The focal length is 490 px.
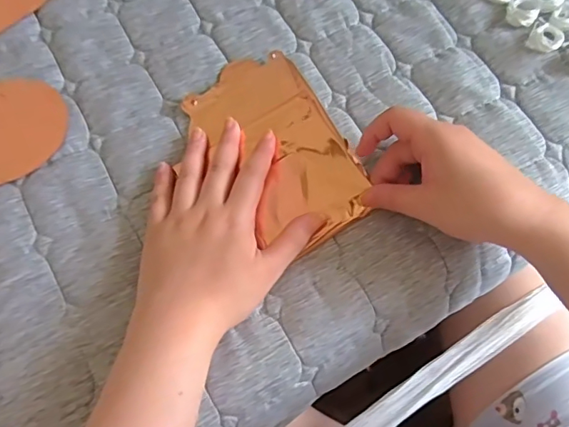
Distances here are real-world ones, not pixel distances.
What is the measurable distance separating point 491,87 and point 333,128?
143 mm

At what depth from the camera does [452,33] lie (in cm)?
43.2

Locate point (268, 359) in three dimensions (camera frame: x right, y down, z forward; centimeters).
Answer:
(-1.0, 10.5, 36.2)

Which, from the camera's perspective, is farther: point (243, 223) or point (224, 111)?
point (224, 111)

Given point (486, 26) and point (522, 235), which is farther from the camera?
point (486, 26)

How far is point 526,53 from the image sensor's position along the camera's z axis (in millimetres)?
407

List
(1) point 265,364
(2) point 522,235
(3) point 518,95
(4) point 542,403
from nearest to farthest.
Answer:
(2) point 522,235 → (1) point 265,364 → (3) point 518,95 → (4) point 542,403

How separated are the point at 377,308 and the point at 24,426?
0.26 metres

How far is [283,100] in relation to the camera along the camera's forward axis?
42.6cm

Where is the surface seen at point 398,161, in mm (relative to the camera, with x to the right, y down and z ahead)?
(88, -40, 363)

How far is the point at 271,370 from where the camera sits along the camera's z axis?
0.36 meters

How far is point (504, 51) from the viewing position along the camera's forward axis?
41.3 cm

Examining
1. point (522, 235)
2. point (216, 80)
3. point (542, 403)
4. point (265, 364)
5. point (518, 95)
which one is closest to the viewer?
point (522, 235)

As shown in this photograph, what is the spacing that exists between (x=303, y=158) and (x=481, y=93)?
163 millimetres

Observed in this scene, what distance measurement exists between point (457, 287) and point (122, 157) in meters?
0.30

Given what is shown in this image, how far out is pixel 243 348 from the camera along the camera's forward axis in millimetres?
365

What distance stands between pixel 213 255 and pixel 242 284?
30mm

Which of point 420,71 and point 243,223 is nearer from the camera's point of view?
point 243,223

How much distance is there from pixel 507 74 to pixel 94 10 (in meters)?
0.38

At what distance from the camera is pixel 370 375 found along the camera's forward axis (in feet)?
3.36

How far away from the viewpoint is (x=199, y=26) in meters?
0.47

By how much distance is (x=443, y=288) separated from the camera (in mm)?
382

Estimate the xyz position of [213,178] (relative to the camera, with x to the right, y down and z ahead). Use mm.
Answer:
(-53, -27, 398)
